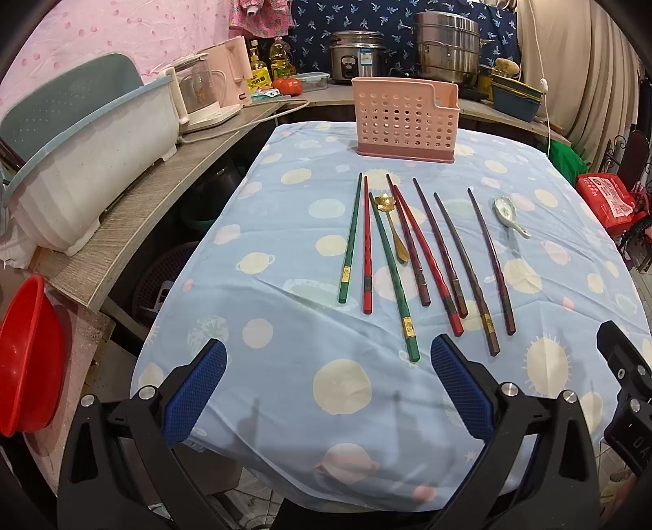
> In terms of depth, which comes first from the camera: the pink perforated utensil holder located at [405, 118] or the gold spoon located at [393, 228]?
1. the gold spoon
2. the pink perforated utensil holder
1
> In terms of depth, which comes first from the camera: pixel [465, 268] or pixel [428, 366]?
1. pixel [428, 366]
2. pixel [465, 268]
1
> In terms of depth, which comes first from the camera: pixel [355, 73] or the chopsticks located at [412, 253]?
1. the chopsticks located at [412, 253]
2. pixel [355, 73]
1
